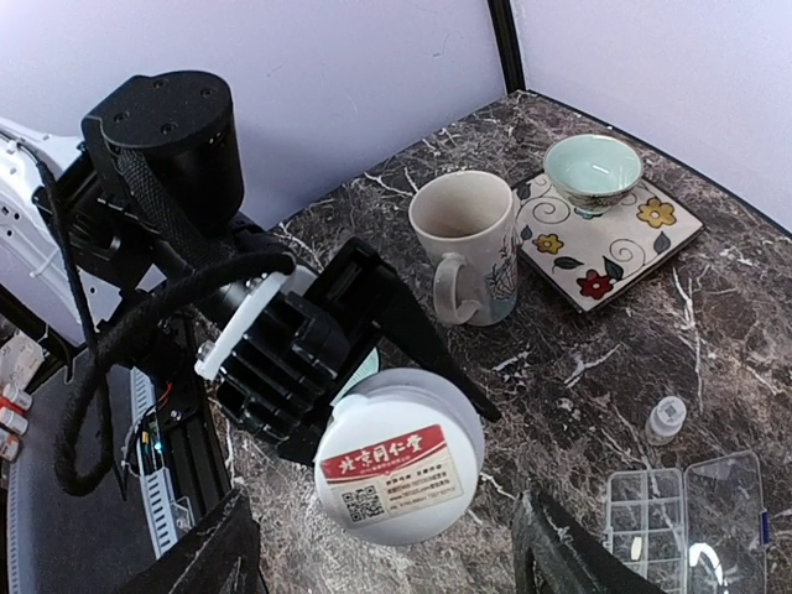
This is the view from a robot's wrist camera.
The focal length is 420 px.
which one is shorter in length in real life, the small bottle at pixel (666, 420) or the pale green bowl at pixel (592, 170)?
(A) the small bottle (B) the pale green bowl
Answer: (A) the small bottle
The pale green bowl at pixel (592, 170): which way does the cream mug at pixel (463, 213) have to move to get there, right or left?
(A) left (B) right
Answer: (B) right
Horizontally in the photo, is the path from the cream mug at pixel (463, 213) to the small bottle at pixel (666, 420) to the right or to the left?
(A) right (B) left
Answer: (A) right
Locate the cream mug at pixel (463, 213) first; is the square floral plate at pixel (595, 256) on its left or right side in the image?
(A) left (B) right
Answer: (B) right
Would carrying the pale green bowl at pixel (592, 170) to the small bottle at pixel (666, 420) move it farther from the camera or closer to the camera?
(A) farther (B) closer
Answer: (B) closer
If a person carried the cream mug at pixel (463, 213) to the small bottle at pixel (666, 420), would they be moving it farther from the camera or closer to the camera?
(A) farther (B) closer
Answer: (B) closer
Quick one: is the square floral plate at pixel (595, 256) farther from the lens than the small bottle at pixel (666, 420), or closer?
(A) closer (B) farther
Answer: (B) farther
